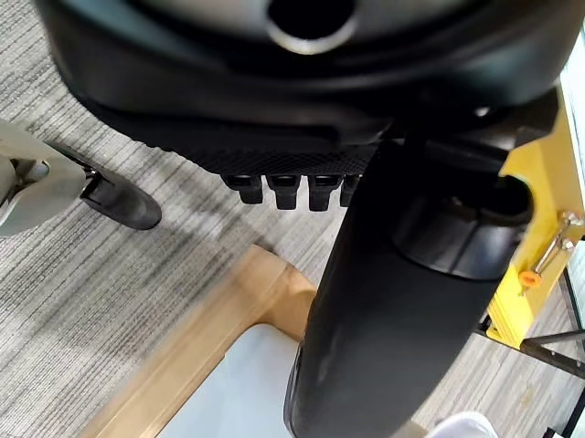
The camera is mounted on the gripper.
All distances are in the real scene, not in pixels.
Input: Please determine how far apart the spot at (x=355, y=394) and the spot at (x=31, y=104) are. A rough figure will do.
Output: 61 centimetres
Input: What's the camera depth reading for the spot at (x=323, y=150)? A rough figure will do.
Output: 6 centimetres
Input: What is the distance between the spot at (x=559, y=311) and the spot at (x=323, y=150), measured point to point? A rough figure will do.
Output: 171 centimetres
